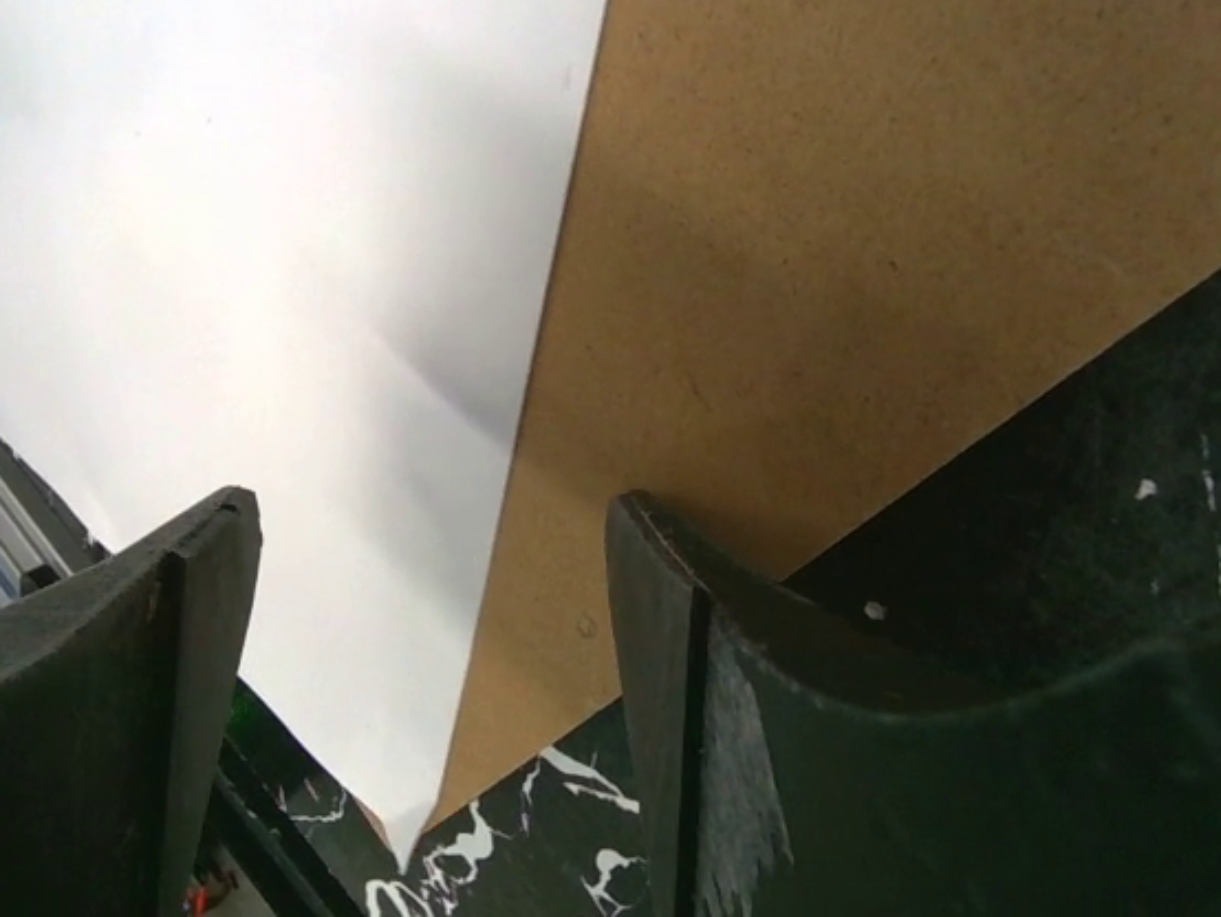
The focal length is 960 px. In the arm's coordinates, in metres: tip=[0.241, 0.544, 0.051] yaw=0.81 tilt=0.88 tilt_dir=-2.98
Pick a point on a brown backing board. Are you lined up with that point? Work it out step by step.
Brown backing board: at (986, 80)
Where the gripper would land if lowered straight down: (535, 456)
Gap right in the image ≈ 0.062 m
Gap up in the image ≈ 0.066 m
Image right, in the arm's axes = (cos(yaw), sin(yaw)) = (cos(0.81), sin(0.81)) = (0.689, 0.724)
Image up, in the arm's axes = (-sin(yaw), cos(yaw)) = (-0.724, 0.689)
Move = gap right × image right + gap up × image up = 0.062 × (0.689, 0.724) + 0.066 × (-0.724, 0.689) = (-0.005, 0.090) m
New position = tip + move = (0.241, 0.544) + (-0.005, 0.090) = (0.236, 0.634) m
Distance to move = √((-0.005)² + 0.090²) = 0.090 m
Lined up (within 0.02 m)? 0.090 ≥ 0.02, so no
